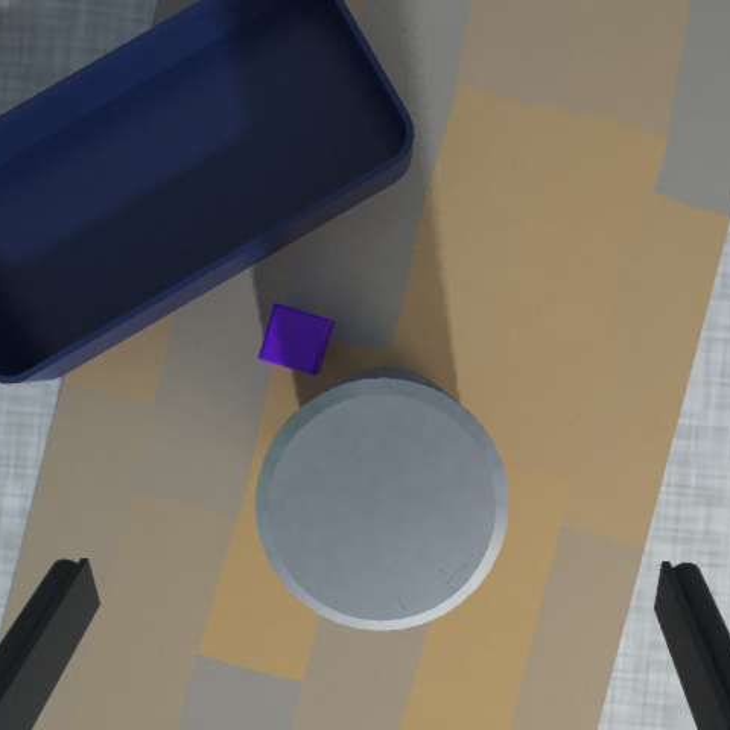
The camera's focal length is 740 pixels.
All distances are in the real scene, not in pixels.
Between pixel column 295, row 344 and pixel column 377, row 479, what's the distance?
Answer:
11 centimetres.
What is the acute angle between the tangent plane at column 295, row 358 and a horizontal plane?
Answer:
1 deg.
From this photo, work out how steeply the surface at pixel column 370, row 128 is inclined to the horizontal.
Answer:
0 deg.
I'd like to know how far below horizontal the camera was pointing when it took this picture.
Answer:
88 deg.
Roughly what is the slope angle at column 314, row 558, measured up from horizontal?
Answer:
0 deg.
